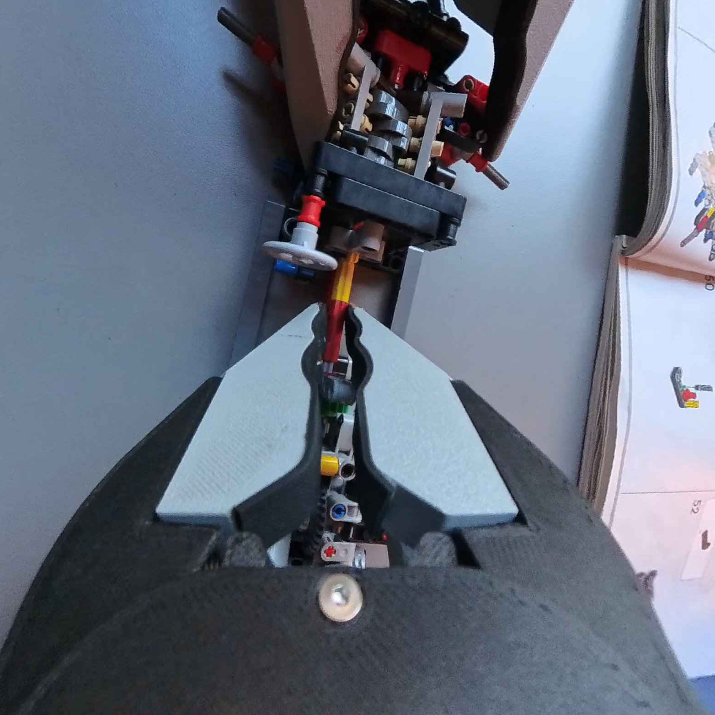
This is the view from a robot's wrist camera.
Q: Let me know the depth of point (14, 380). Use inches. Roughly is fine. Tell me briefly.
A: From the viewpoint of this photo, point (14, 380) is 5 inches away.
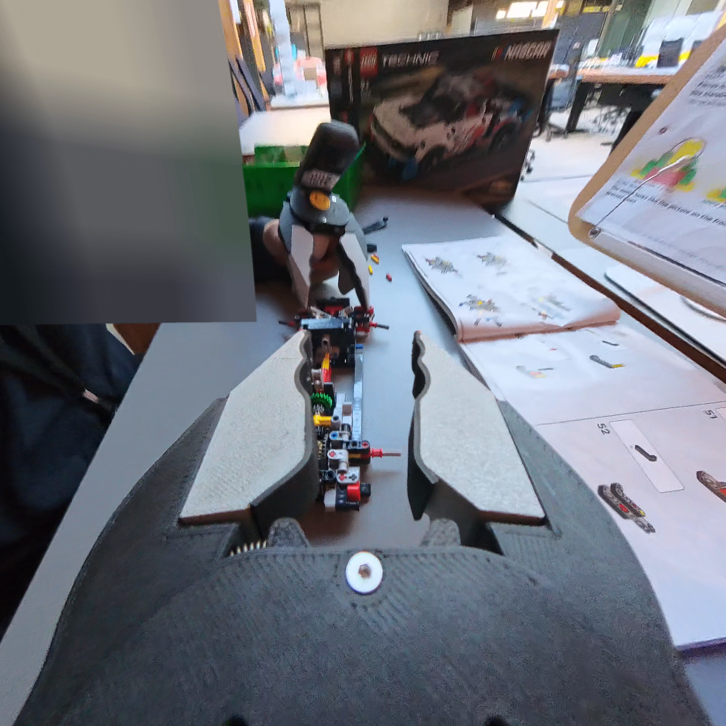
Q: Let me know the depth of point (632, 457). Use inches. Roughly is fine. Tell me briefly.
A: From the viewpoint of this photo, point (632, 457) is 9 inches away.
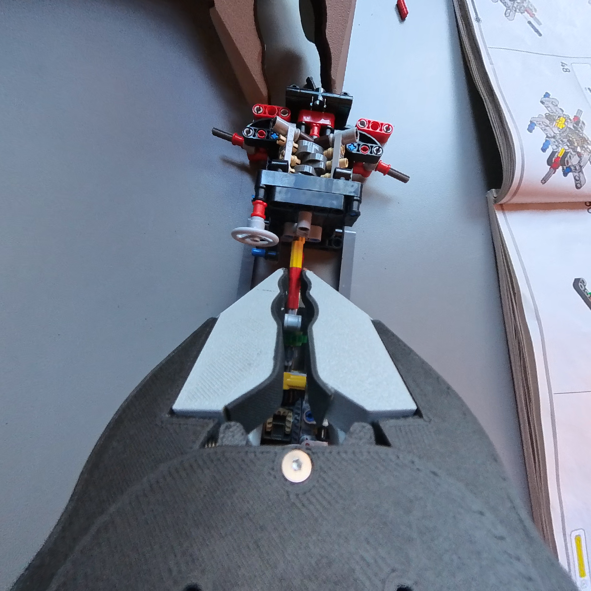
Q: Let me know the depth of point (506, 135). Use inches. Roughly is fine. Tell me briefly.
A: From the viewpoint of this photo, point (506, 135) is 6 inches away.
